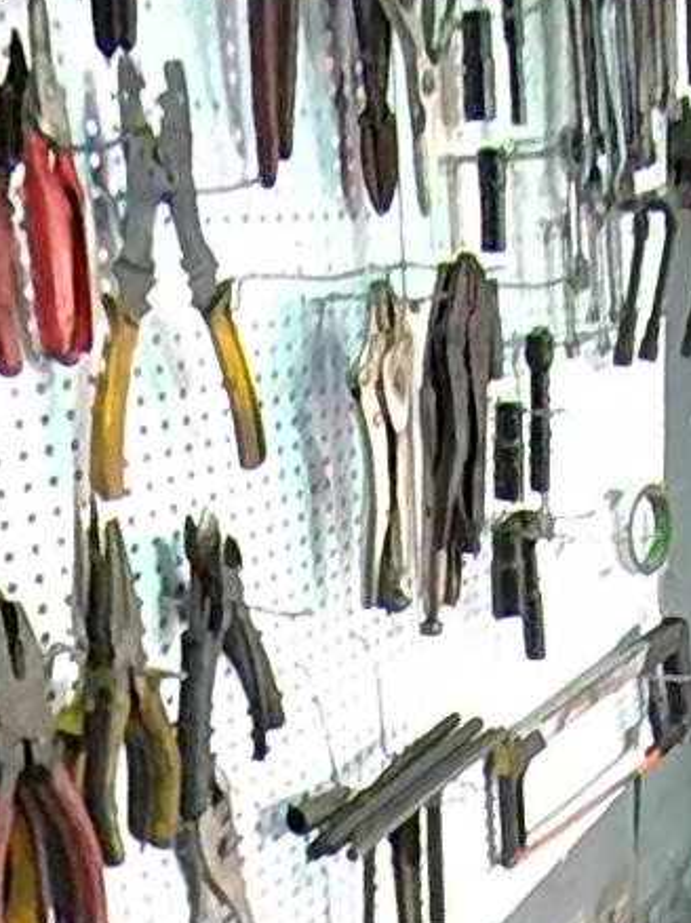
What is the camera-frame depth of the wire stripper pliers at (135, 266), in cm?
65.8
